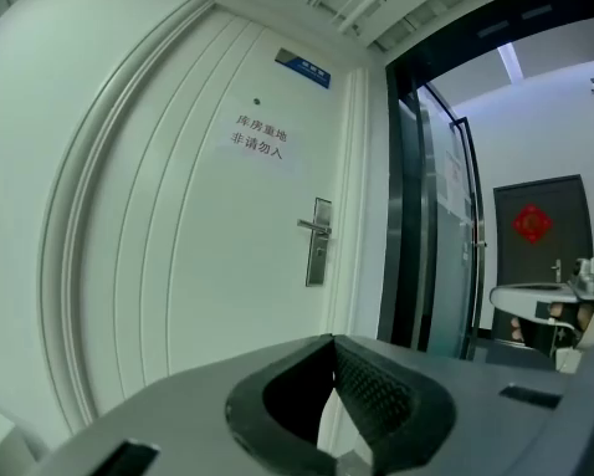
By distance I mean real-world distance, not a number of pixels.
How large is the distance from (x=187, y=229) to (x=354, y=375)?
577mm

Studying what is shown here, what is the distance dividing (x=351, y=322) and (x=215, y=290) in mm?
506

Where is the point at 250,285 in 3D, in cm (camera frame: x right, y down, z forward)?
(-15.0, 14.8, 59.0)

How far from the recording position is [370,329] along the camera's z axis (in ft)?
2.47

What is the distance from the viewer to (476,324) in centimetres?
87.2

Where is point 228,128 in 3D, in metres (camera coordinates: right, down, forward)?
(-0.250, -0.374, 0.598)

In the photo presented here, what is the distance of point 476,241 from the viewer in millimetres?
990

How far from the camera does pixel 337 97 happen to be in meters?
0.83

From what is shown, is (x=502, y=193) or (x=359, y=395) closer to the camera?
(x=359, y=395)

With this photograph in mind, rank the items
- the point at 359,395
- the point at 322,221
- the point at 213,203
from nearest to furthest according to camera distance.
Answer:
1. the point at 359,395
2. the point at 213,203
3. the point at 322,221

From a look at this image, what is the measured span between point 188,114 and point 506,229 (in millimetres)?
4239

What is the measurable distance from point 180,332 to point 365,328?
0.70 meters

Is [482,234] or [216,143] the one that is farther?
[482,234]

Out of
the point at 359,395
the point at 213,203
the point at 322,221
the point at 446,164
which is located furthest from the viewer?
the point at 446,164

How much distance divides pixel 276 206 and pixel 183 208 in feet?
0.96

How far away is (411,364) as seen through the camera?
57 millimetres

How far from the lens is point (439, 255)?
0.75 m

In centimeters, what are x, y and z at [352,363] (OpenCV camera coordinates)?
(2.5, 6.3, 7.9)

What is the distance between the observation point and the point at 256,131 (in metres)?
0.64

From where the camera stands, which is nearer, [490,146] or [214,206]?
[214,206]

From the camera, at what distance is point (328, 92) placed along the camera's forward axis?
81.2cm

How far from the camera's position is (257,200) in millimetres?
626

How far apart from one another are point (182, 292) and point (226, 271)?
0.14 meters
